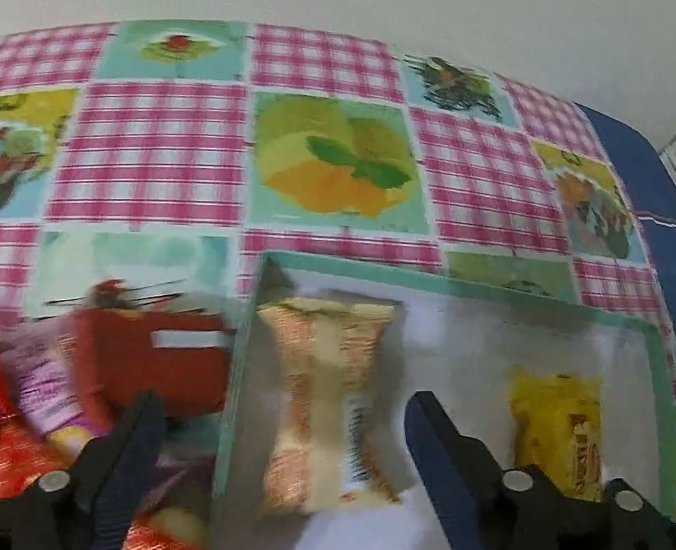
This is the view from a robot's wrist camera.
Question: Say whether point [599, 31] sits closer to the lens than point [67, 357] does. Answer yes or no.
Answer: no

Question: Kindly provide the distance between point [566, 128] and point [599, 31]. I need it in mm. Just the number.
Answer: 135

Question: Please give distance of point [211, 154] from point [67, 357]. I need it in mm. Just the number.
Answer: 155

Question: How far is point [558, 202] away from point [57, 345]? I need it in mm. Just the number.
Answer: 360

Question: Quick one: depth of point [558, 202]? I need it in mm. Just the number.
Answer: 314

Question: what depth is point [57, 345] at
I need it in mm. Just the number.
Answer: 151

